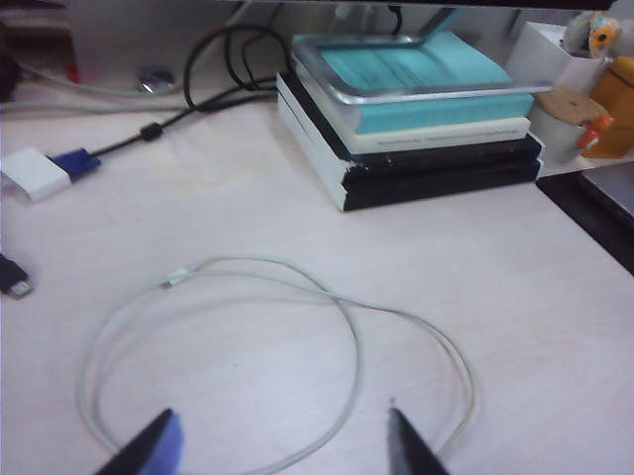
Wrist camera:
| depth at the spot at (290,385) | 33.7cm |
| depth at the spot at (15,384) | 30.1cm |
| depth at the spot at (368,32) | 60.4cm |
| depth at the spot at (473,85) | 53.1cm |
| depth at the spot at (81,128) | 50.6cm |
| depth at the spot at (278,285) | 40.2cm |
